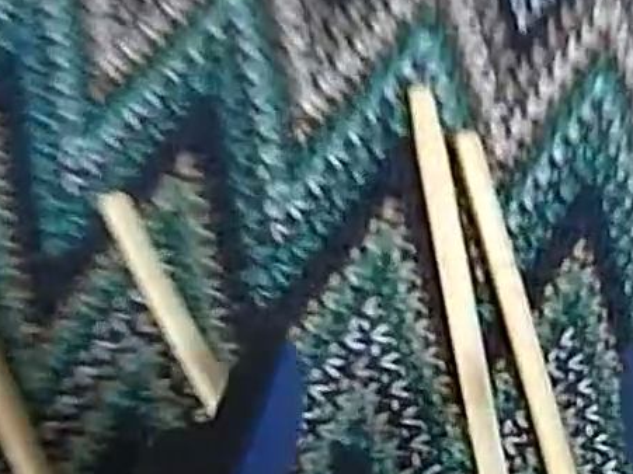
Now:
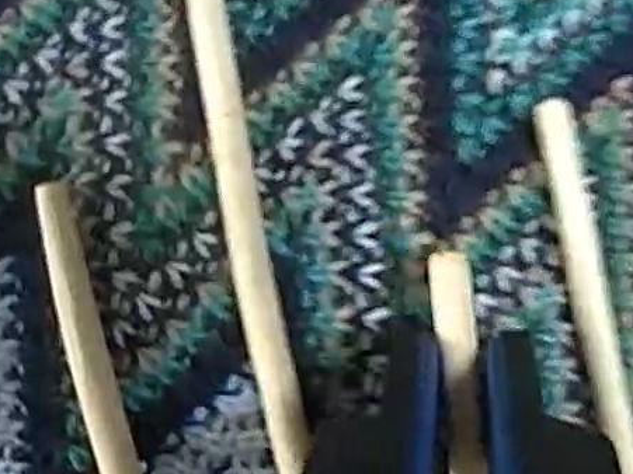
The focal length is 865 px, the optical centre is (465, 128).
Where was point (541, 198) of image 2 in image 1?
[125, 273]
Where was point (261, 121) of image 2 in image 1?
out of view
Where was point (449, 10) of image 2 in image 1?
[26, 129]
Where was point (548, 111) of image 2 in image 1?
[116, 199]
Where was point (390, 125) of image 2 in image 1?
out of view
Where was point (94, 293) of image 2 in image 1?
out of view
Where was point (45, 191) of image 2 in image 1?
out of view
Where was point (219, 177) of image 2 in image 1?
out of view
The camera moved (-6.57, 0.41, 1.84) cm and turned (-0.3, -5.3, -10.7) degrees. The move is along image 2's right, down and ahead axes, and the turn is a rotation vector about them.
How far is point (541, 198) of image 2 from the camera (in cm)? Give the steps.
Same point in image 1: (125, 273)
Lens distortion: too large to triangulate
Depth ~ 13.9 cm
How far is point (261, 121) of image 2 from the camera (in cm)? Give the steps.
Same point in image 1: out of view, so can't triangulate
Depth ~ 12.8 cm
